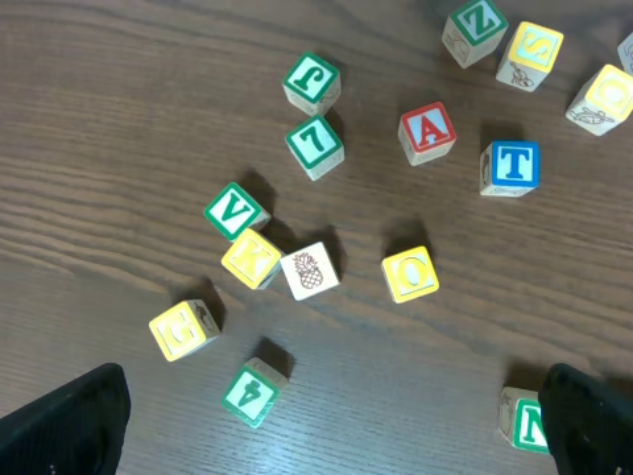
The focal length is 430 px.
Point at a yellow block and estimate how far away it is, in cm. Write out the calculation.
Pixel: (615, 91)
Edges: (604, 110), (626, 74)
Apparent size = √((626 - 604)² + (110 - 74)²) = 42 px
Physical size ≈ 2.9 cm
Distance from the camera = focal length · physical size / apparent size = 430 · 2.9 / 42 = 29.7 cm
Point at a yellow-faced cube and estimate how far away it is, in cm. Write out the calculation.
Pixel: (408, 268)
Edges: (402, 252), (418, 297)
Apparent size = √((418 - 402)² + (297 - 252)²) = 48 px
Physical size ≈ 3.0 cm
Distance from the camera = focal length · physical size / apparent size = 430 · 3.0 / 48 = 26.9 cm
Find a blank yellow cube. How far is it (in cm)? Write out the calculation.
Pixel: (185, 329)
Edges: (158, 342), (210, 314)
Apparent size = √((210 - 158)² + (342 - 314)²) = 59 px
Physical size ≈ 3.8 cm
Distance from the camera = focal length · physical size / apparent size = 430 · 3.8 / 59 = 27.7 cm
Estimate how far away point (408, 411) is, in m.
0.293
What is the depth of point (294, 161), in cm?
32.0
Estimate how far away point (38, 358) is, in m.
0.317
